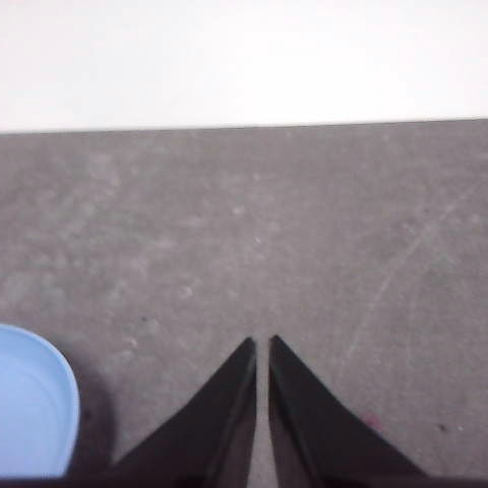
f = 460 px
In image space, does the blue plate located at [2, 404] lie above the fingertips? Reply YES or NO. NO
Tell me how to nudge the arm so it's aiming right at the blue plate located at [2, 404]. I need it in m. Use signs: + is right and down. (-0.151, +0.113)
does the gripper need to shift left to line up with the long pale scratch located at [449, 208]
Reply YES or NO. NO
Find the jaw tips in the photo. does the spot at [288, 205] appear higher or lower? higher
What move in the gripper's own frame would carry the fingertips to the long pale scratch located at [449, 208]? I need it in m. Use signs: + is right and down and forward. (+0.187, +0.061, +0.332)
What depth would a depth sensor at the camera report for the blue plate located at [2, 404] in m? 0.269
